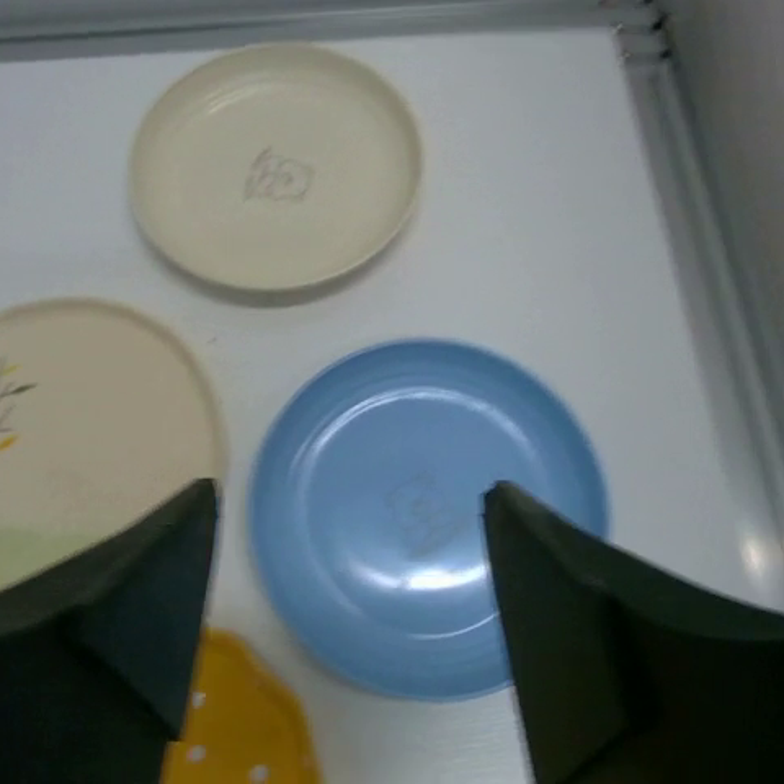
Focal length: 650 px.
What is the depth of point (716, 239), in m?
0.45
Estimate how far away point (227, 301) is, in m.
0.42
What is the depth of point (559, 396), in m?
0.40
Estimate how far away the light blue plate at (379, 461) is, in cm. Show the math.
Actual size ≈ 19.8 cm
Opposite edges: (321, 660), (513, 364)
Size in the image = √((513 − 321)² + (660 − 364)²) = 353 px
Depth = focal length × actual size ÷ size in the image = 650 × 19.8 ÷ 353 = 36.5 cm
